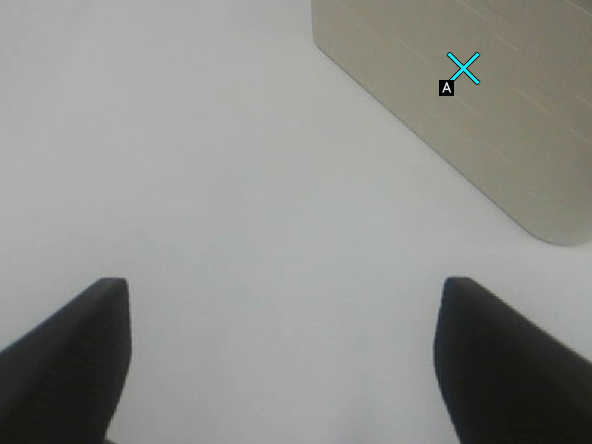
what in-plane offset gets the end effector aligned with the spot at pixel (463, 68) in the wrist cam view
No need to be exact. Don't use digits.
right thirteen centimetres; up zero centimetres
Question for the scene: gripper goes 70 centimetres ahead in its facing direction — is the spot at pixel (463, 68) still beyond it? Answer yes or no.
no
